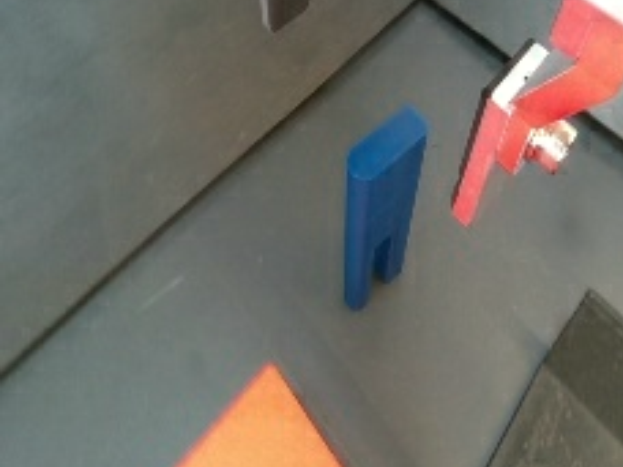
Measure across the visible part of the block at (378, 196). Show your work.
Physical span ≈ 9.8 cm
Opposite edges: (360, 307), (392, 119)
Apparent span = √((392 − 360)² + (307 − 119)²) = 191 px
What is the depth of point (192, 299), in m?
0.26
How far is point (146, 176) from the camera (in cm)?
26.7
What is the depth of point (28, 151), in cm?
23.4
